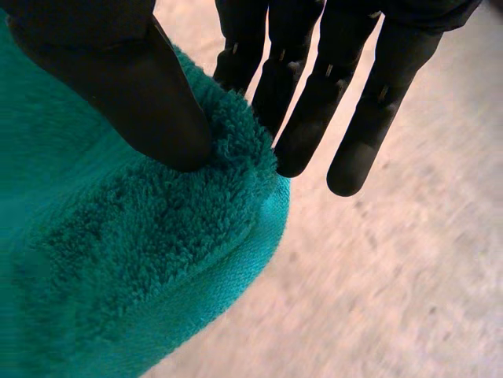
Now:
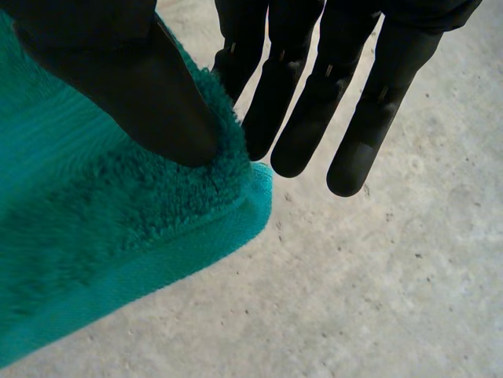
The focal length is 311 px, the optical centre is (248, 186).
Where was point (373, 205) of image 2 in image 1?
[381, 259]
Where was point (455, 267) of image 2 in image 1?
[471, 322]
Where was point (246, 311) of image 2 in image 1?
out of view
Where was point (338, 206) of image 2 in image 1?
[345, 263]
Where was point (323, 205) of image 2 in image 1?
[329, 262]
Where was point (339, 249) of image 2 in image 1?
[350, 310]
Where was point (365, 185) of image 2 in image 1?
[370, 239]
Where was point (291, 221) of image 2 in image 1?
[297, 282]
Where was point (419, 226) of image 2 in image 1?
[429, 279]
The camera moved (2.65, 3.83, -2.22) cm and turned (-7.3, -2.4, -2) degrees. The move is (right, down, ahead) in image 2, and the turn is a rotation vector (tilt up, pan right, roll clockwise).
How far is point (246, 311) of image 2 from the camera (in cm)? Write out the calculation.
Match in image 1: out of view, so can't triangulate
Depth by eye ≈ 54.2 cm
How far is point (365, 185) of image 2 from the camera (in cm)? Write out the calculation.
Match in image 1: (370, 239)
Lens distortion: small
With the camera's turn undone = (370, 239) rotated by (7.3, 2.4, 2) degrees = (382, 204)
Shift in y = 204 − 185 = 19 px
Pixels from centre = 204 − 186 = 18 px
Depth = (focal length × move down − pixels from centre × move ahead) ÷ shift = (311 × 3.83 − 18 × (-2.22)) ÷ 19 = (1191.13 − (-39.96)) ÷ 19 = 1231.09 ÷ 19 = 64.8 cm
